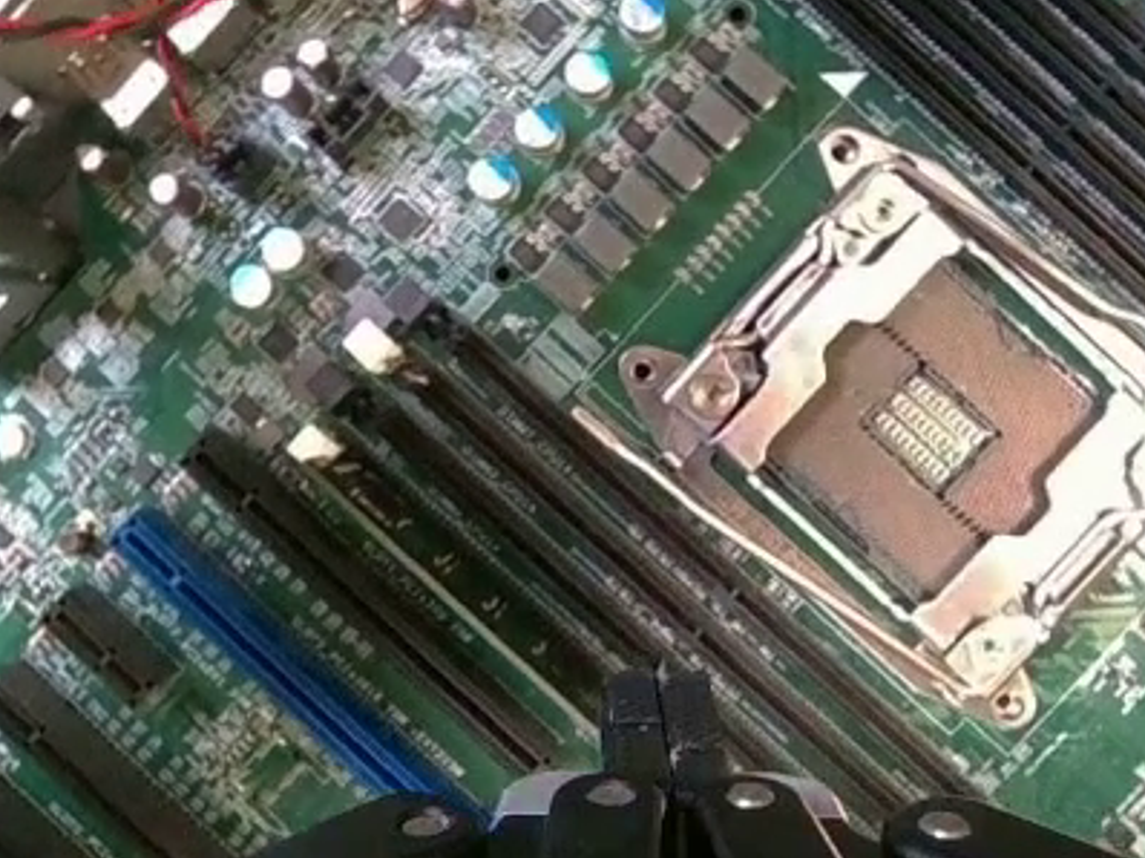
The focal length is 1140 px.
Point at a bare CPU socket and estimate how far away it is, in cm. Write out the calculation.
Position in the image: (945, 416)
Edge pixels: (749, 294), (1111, 560)
Size in pixels = sqrt((1111 - 749)^2 + (560 - 294)^2) = 449 px
Real size: about 8.2 cm
Depth = focal length * real size / size in pixels = 1140 * 8.2 / 449 = 20.8 cm
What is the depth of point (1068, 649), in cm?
21.1
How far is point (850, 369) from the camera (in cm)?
21.0
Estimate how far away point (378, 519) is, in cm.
21.4
